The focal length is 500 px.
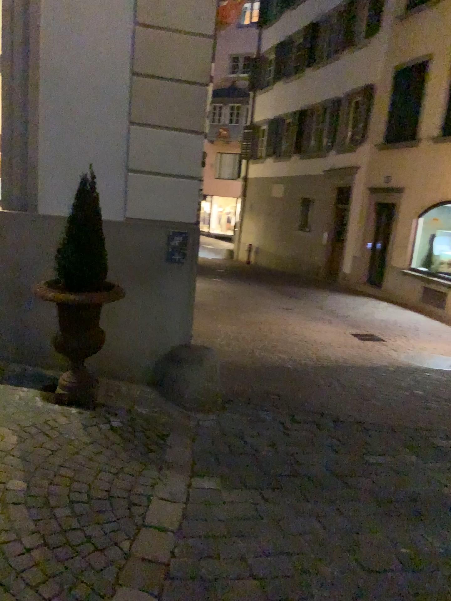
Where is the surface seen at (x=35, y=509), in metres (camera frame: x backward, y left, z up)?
(-2.10, 0.80, -0.91)

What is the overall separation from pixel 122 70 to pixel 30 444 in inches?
95.9

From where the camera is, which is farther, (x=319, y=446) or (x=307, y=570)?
(x=319, y=446)

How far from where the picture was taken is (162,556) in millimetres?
1992

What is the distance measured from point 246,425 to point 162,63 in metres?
2.57

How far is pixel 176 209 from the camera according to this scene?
11.9 feet

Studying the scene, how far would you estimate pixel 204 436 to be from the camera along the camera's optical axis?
3.23 meters

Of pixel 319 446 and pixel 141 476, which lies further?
pixel 319 446

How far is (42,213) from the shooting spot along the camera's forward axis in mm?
3455

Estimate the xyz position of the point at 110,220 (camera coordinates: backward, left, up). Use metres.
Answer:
(-3.52, 0.81, 0.52)

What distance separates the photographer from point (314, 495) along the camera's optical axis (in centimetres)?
262

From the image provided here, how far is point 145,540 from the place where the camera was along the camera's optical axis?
81.5 inches

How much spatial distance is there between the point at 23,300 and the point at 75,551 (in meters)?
2.07

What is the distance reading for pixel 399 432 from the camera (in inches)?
144

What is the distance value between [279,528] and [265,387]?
215cm

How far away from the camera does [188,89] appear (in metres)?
3.49

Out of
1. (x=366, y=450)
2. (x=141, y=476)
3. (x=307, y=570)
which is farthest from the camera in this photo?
(x=366, y=450)

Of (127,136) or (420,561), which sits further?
(127,136)

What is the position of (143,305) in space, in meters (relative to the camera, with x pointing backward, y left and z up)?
(-3.67, 0.60, -0.08)

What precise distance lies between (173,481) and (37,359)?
1579mm

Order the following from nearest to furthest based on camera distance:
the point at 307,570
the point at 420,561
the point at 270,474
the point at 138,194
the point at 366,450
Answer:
the point at 307,570
the point at 420,561
the point at 270,474
the point at 366,450
the point at 138,194

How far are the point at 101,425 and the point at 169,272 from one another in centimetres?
119

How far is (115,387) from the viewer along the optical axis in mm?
3600
